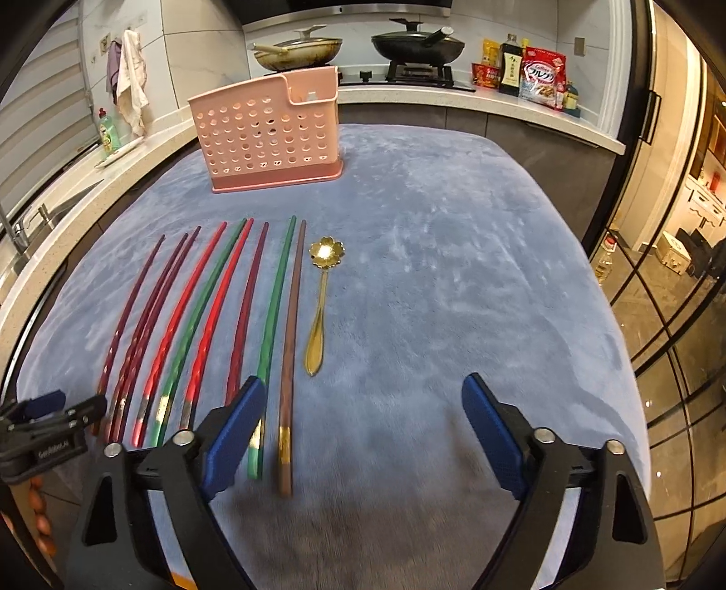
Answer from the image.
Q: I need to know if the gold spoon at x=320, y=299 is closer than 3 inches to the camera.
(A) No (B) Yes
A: A
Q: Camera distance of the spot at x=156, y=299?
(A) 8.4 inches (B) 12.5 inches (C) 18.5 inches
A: A
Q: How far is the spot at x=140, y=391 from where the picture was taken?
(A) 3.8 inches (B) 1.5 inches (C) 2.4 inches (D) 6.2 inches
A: D
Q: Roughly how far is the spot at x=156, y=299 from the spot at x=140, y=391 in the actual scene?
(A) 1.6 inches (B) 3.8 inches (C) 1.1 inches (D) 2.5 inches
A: B
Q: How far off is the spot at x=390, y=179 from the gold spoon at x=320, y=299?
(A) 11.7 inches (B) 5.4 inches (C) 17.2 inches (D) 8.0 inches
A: D
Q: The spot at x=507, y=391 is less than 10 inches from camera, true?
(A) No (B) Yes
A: B
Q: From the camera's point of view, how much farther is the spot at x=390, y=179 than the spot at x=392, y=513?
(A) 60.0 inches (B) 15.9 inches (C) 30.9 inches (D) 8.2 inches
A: D
